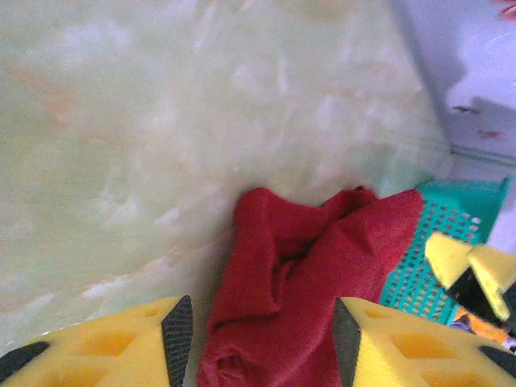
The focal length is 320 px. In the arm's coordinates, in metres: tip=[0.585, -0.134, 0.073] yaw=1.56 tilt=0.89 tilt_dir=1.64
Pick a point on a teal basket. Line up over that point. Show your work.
Teal basket: at (461, 209)
Going straight down, the gripper lands at: (159, 231)
Error right in the picture ≈ 0.397 m
Error up in the picture ≈ -0.129 m (measured in the arm's xy plane; from this camera angle, the point appears above the landing spot)
Picture right, in the arm's axes = (cos(yaw), sin(yaw)) = (cos(1.56), sin(1.56)) = (0.011, 1.000)
Picture up, in the arm's axes = (-sin(yaw), cos(yaw)) = (-1.000, 0.011)
Move = error right × picture right + error up × picture up = 0.397 × (0.011, 1.000) + (-0.129) × (-1.000, 0.011) = (0.133, 0.396) m
Goal = tip + move = (0.585, -0.134) + (0.133, 0.396) = (0.718, 0.262) m
Distance to move = √(0.133² + 0.396²) = 0.418 m
Lined up before moving (within 0.02 m)? 0.418 ≥ 0.02, so no
